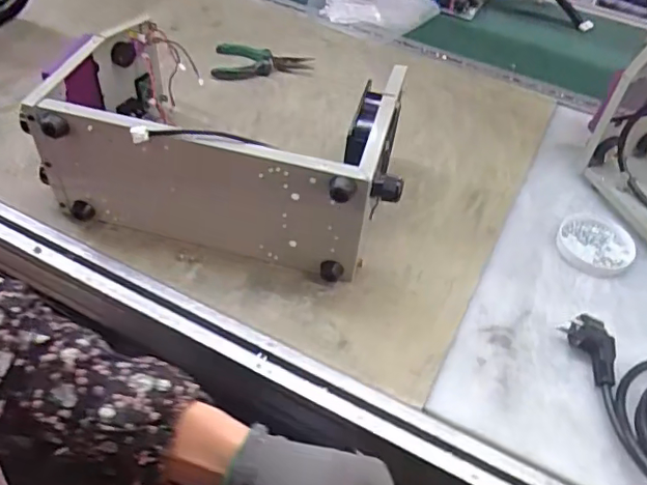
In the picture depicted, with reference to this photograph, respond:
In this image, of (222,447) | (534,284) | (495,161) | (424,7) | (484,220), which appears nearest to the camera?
(222,447)

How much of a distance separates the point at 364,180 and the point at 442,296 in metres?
0.184

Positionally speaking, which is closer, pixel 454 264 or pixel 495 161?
pixel 454 264

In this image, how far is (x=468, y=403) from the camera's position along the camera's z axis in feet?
1.803

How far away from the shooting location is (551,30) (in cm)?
109.9

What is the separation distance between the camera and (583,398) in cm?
55.9

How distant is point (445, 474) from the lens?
0.508 meters

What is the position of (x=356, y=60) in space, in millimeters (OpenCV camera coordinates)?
(53, -297, 943)

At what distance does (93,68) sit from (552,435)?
0.617 meters

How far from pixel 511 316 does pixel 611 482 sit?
0.180m

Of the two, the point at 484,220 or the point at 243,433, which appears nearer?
the point at 243,433

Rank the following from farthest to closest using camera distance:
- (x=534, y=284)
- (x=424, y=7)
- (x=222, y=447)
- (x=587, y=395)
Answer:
1. (x=424, y=7)
2. (x=534, y=284)
3. (x=587, y=395)
4. (x=222, y=447)

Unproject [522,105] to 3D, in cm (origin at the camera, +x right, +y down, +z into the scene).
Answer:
(31.7, -22.0, 92.3)

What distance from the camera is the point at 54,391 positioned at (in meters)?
0.386

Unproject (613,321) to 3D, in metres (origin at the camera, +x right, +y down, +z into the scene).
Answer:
(0.311, 0.085, 0.619)

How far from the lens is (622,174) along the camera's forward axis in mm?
761

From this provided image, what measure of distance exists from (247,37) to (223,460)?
0.812 meters

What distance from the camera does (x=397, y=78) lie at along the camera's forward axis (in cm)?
65.3

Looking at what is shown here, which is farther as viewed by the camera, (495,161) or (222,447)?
(495,161)

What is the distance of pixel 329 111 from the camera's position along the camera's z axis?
86.8 cm

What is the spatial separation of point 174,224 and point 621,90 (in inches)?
21.72

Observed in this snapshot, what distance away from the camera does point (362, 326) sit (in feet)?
1.973

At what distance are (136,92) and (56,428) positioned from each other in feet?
1.596
